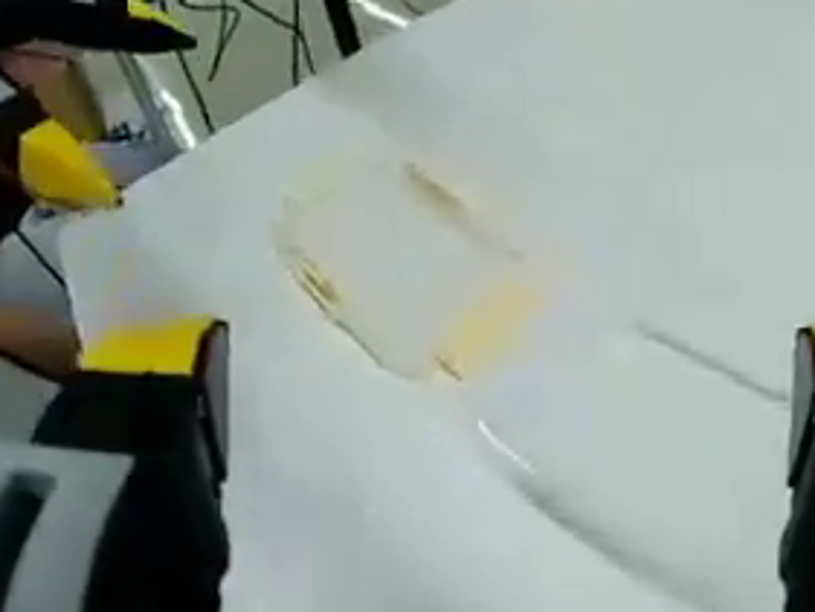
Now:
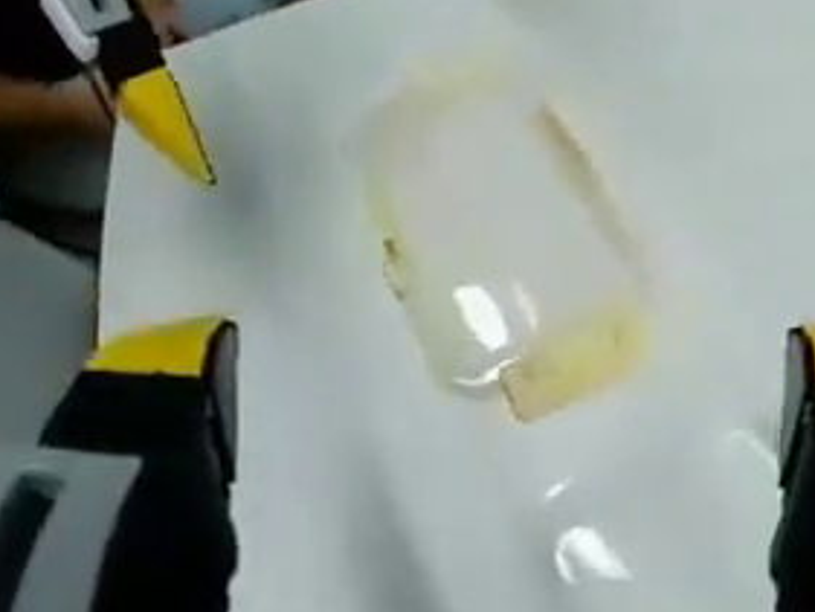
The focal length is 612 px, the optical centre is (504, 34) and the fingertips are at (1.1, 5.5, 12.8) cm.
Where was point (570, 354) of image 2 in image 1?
[484, 333]
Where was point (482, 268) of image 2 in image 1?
[399, 294]
